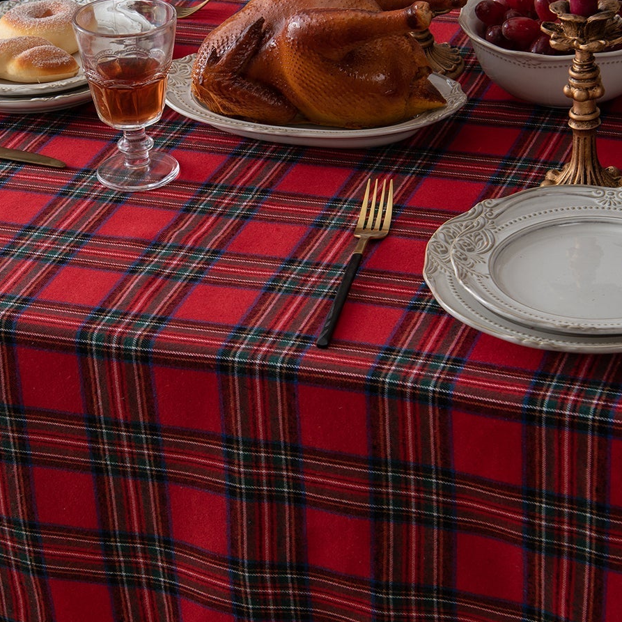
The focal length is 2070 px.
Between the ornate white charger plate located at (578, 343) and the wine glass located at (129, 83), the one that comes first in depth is the ornate white charger plate.
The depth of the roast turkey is 182cm.
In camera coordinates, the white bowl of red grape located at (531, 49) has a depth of 189cm.
